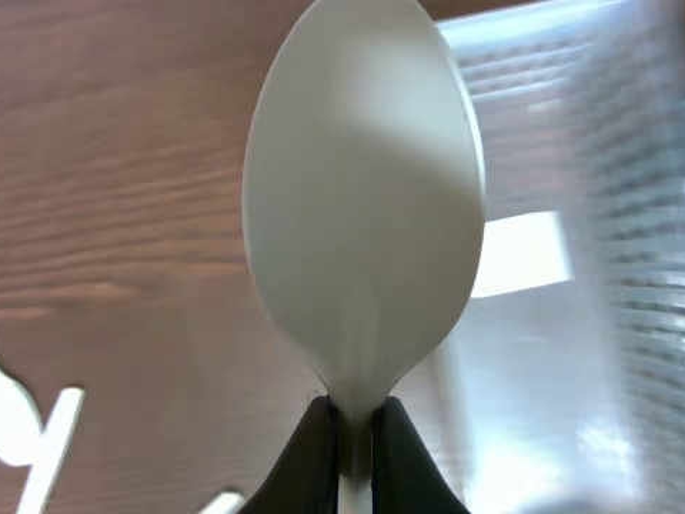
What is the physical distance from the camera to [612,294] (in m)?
0.287

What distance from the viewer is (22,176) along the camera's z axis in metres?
0.319

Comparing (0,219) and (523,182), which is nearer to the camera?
(523,182)

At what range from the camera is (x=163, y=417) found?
306 millimetres

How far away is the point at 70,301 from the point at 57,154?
10.1 centimetres

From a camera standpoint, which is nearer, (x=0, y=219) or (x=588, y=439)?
(x=588, y=439)

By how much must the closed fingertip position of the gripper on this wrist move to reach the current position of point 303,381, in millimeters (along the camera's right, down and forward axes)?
(-26, 47, 206)

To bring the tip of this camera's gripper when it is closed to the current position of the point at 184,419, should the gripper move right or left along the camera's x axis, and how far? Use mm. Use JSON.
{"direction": "left", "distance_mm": 104}

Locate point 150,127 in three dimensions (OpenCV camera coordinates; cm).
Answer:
(-13.0, -8.7, 31.4)

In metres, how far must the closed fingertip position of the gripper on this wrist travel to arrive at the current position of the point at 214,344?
0.228

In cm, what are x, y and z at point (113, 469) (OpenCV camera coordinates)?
(-15.2, 14.0, 30.7)

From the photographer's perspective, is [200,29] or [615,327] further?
[200,29]

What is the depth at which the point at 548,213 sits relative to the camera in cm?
29.4

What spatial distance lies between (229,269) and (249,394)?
0.083 m

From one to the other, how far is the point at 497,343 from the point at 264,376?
0.151 m

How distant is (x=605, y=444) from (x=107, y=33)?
1.399ft

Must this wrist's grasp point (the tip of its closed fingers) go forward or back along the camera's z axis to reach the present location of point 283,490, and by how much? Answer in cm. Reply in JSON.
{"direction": "back", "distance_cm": 3.7}

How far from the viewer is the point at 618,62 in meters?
0.294

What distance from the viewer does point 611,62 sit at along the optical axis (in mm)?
294

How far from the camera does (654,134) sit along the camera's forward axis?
0.289 m

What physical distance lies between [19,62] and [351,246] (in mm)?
363

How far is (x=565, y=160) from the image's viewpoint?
294 millimetres

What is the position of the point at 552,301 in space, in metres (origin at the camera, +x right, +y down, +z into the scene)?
(0.134, 0.029, 0.291)

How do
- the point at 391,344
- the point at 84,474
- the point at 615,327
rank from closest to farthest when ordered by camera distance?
1. the point at 391,344
2. the point at 615,327
3. the point at 84,474

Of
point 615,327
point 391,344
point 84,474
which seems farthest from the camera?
point 84,474

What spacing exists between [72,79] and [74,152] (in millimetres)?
51

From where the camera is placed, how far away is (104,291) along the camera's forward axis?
312 mm
